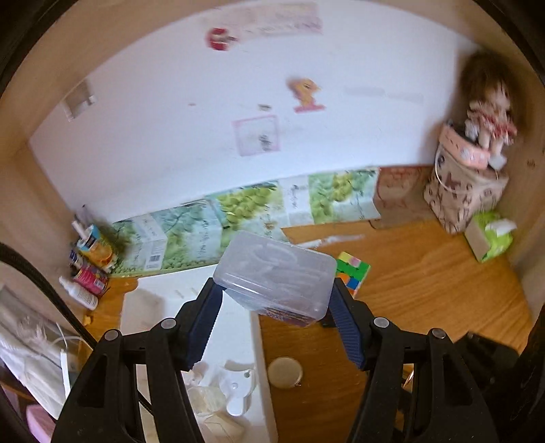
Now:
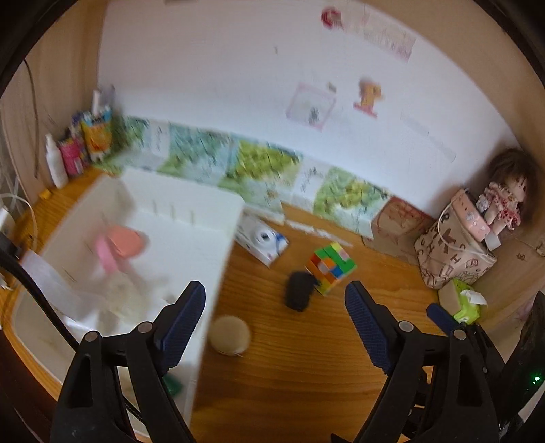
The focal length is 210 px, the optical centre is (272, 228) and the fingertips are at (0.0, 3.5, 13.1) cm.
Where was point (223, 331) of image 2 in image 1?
[278, 372]
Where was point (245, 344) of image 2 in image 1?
[300, 374]
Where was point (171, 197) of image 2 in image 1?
[186, 283]
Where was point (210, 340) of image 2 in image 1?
[271, 383]
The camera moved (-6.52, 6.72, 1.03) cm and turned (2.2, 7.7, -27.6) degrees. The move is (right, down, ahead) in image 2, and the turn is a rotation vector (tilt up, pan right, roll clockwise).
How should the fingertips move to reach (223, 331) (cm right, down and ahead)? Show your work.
In image 1: (278, 372)
Lens distortion: too large to triangulate
Depth ≈ 22.9 cm
Right of the camera ≈ -6.0 cm
Down from the camera ≈ 12.6 cm
Offset = (right, down, depth) - fingertips = (-6.0, 12.6, 22.9) - (0.0, 3.5, 13.1) = (-6.0, 9.1, 9.8) cm
If I closed now, would that point be between the fingertips? no
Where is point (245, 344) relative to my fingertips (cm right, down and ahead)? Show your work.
In image 1: (300, 374)
Lens distortion: too large to triangulate
Depth ≈ 22.6 cm
Right of the camera ≈ -3.3 cm
Down from the camera ≈ 14.2 cm
Offset = (right, down, depth) - fingertips = (-3.3, 14.2, 22.6) - (0.0, 3.5, 13.1) = (-3.3, 10.7, 9.5) cm
If I closed now, would that point be between the fingertips? no
